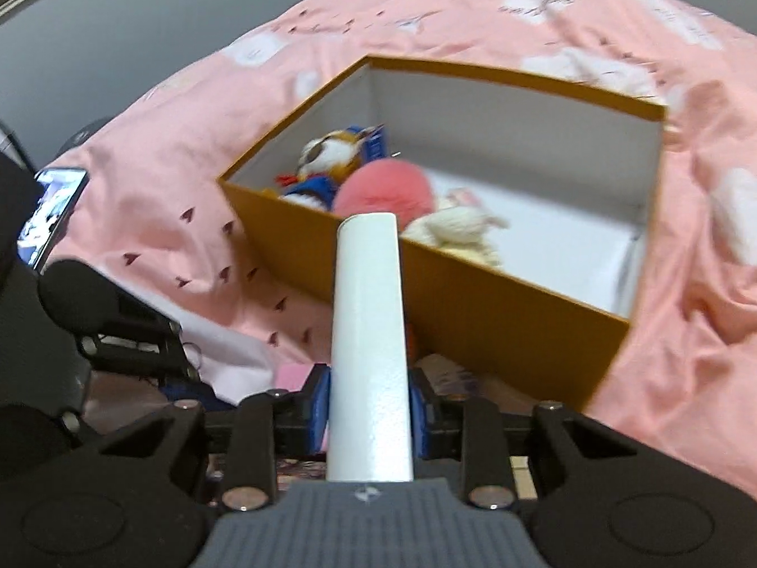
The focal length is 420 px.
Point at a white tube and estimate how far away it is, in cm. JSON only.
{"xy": [368, 447], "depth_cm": 10.8}
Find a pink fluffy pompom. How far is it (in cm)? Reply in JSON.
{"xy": [384, 186], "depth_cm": 29.3}
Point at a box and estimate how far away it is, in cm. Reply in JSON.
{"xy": [562, 158], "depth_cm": 35.3}
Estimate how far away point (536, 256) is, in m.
0.334
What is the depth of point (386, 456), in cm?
10.6
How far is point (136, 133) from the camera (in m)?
0.350
